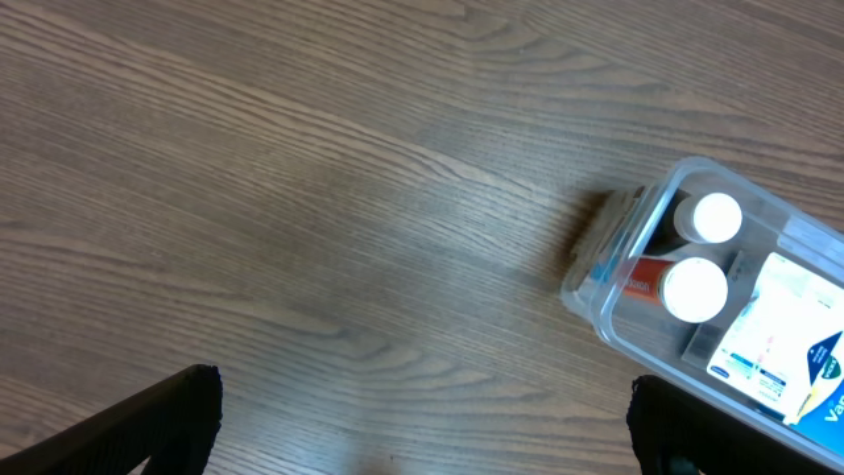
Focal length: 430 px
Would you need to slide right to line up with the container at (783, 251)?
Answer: yep
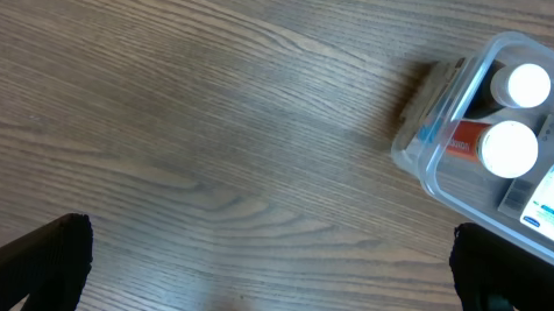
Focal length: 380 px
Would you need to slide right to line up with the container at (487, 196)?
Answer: yep
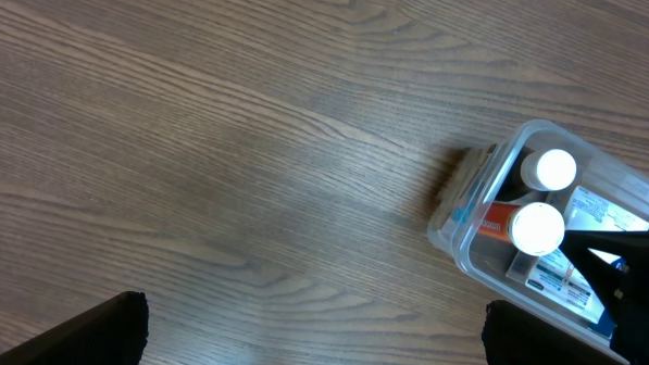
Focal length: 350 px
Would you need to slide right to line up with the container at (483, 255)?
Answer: yep
